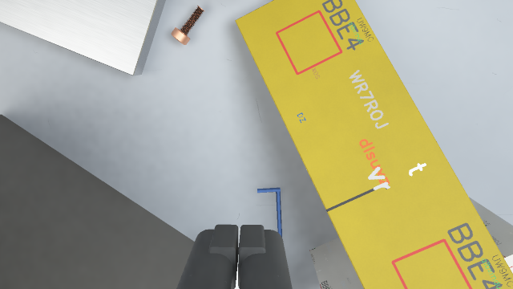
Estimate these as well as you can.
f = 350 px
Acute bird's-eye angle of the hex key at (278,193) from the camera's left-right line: 87 degrees
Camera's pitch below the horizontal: 75 degrees
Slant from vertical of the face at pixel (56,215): 0 degrees
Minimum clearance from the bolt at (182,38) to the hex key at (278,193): 109 millimeters
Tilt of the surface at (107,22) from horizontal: 0 degrees
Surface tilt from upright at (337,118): 65 degrees
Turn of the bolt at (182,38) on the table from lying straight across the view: 51 degrees
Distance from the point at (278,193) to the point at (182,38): 123 millimeters
